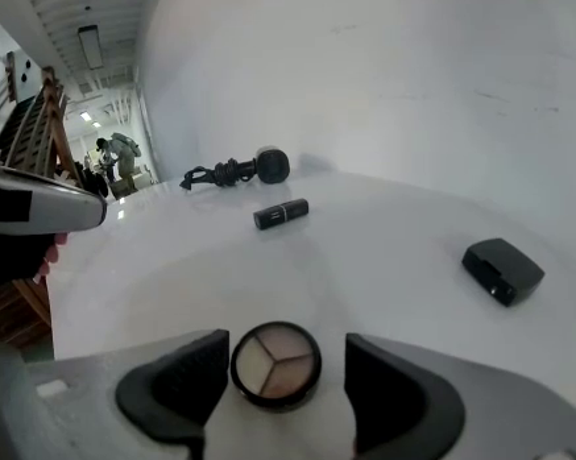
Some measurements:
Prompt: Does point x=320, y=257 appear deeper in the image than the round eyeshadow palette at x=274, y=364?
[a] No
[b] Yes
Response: b

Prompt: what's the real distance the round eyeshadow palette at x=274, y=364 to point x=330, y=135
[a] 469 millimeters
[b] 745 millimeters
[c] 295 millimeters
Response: a

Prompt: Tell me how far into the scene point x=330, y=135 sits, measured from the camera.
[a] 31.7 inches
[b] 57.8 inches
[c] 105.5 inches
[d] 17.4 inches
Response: d

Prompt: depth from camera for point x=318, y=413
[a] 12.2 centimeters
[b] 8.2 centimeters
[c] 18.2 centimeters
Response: b

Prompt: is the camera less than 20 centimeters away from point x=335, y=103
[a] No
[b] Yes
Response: a

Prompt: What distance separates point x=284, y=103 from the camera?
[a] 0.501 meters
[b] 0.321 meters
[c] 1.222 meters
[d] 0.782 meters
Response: a

